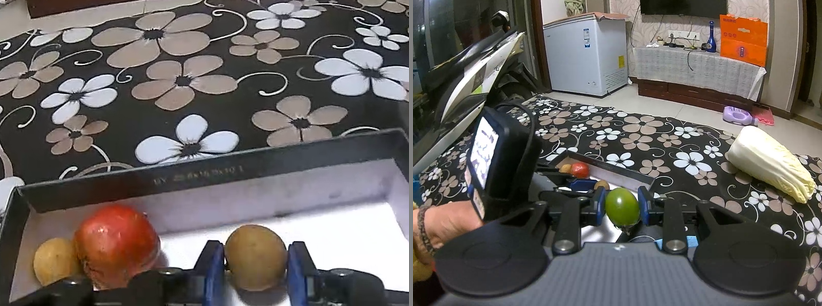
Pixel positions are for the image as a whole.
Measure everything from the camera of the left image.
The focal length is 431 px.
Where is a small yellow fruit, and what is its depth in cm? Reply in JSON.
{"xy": [54, 261], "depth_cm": 15.7}
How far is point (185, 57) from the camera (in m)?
0.320
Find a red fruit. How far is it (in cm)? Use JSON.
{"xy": [117, 251], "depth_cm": 15.4}
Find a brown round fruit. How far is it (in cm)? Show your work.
Location: (254, 264)
Opposite edges: (255, 224), (255, 292)
Size in the image = 292 − 224 = 68 px
Real size ≈ 2.5 cm
Depth = focal length × real size / size in the image = 431 × 2.5 / 68 = 15.8 cm
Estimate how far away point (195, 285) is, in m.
0.112
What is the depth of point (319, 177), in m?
0.185
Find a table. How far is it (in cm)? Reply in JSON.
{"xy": [142, 79], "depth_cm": 30.0}
